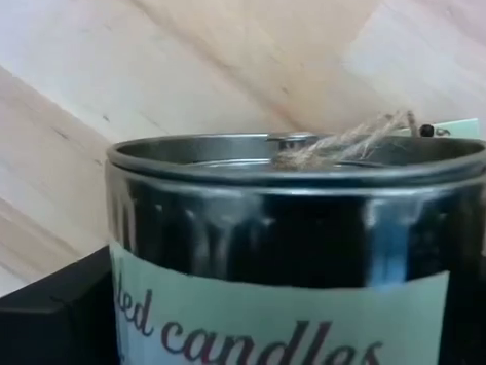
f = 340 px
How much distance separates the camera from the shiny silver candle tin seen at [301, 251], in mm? 49 millimetres
